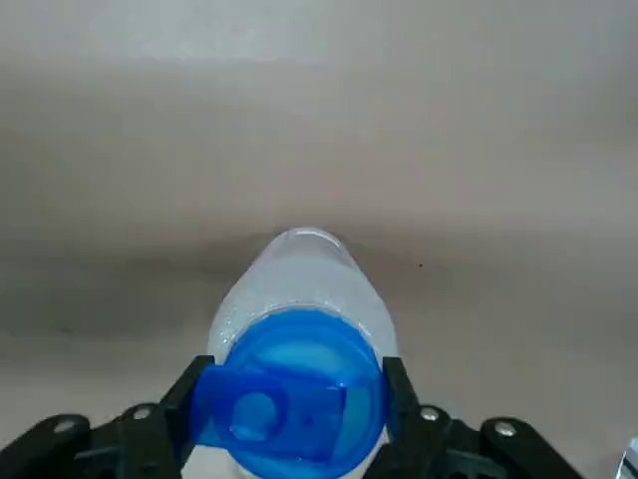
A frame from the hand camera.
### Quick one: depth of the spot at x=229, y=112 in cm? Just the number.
35.2

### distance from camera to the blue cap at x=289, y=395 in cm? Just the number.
12.7

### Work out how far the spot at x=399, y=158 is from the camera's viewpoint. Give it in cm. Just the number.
36.0

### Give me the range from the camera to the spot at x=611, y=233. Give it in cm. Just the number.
37.4

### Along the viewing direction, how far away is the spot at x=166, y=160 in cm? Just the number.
36.7

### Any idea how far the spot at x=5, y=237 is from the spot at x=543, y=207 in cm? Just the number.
54.1

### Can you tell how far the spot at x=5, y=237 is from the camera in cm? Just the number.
39.6

